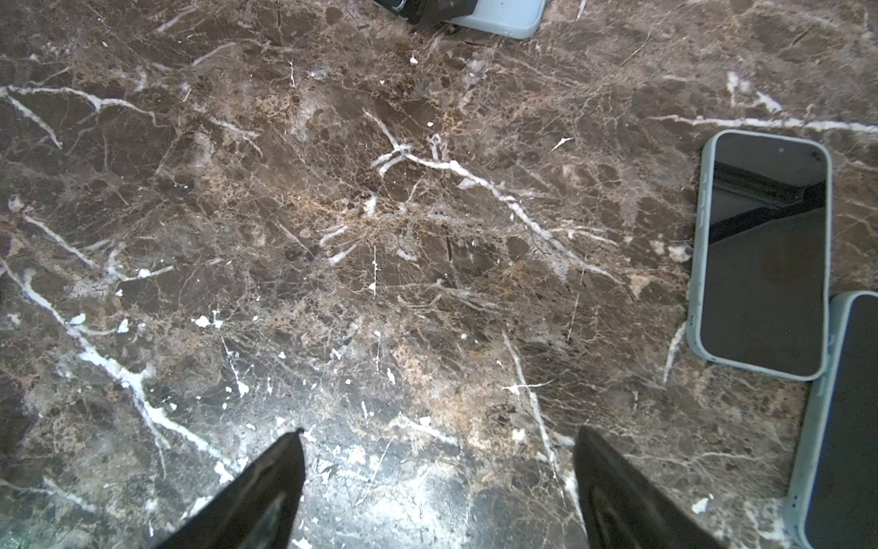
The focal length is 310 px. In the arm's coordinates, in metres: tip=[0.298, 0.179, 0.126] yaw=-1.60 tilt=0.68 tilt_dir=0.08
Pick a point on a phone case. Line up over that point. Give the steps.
Phone case: at (705, 189)
Where the gripper would land: (450, 390)
Gap right in the image ~ 0.177 m
Gap up in the image ~ 0.124 m
Image right, in the arm's axes = (cos(yaw), sin(yaw)) = (cos(-1.60), sin(-1.60)) = (-0.029, -1.000)
Image up, in the arm's axes = (-sin(yaw), cos(yaw)) = (1.000, -0.029)
Move = gap right * image right + gap up * image up = 0.177 * (-0.029, -1.000) + 0.124 * (1.000, -0.029) = (0.119, -0.181) m
New position = tip + move = (0.298, 0.179) + (0.119, -0.181) = (0.417, -0.002) m
Distance to move = sqrt(0.119**2 + (-0.181)**2) = 0.217 m
Lined up already (within 0.02 m)? 0.217 >= 0.02, so no
